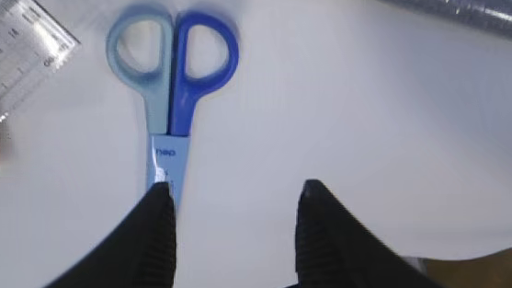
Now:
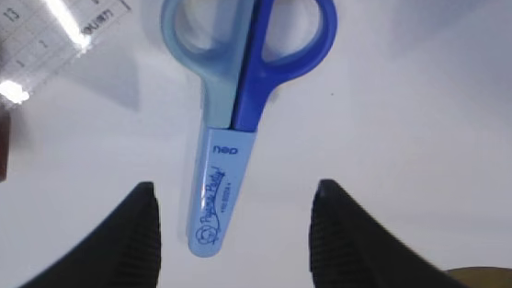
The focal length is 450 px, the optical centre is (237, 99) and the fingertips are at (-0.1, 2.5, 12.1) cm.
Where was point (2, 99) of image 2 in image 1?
out of view
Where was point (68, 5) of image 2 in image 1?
[36, 42]
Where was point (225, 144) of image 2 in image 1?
[165, 148]
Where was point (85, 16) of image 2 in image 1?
[48, 49]
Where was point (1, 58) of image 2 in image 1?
out of view
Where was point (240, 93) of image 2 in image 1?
[172, 105]
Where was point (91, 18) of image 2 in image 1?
[53, 51]
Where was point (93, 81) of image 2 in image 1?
[60, 101]
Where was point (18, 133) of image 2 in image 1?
[6, 144]
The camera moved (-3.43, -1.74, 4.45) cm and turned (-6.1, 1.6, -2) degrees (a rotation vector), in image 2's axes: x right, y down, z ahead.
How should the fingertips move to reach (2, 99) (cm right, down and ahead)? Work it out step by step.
In image 1: out of view, so can't triangulate
Estimated depth ~ 13.7 cm
Right of the camera = (x - centre x) * depth / focal length = (2 - 237) * 13.7 / 450 = -7.2 cm
Down from the camera = (y - centre y) * depth / focal length = (99 - 99) * 13.7 / 450 = 0.0 cm
Offset = (right, down, depth) - fingertips = (-7.2, 0.0, 13.7) - (-0.1, 2.5, 12.1) = (-7.1, -2.5, 1.6) cm
Between the fingers? no
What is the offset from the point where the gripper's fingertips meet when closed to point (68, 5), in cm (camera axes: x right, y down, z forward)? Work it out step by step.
In image 1: (36, 42)
Lens distortion: small
Corrected for the turn = (36, 42) rotated by (6.1, -1.6, 2) degrees = (19, -16)
Shift in x = 19 - 68 = -49 px
Pixels from centre = 19 - 237 = -218 px
Depth = (focal length * move right - pixels from centre * move ahead) / shift = (450 * (-3.43) - (-218) * 4.45) / (-49) = (-1543.5 - (-970.1)) / (-49) = -573.4 / (-49) = 11.7 cm
Right of the camera = (x - centre x) * depth / focal length = (68 - 237) * 11.7 / 450 = -4.4 cm
Down from the camera = (y - centre y) * depth / focal length = (5 - 99) * 11.7 / 450 = -2.4 cm
Offset = (right, down, depth) - fingertips = (-4.4, -2.4, 11.7) - (-0.1, 2.5, 12.1) = (-4.3, -4.9, -0.4) cm
Between the fingers? no
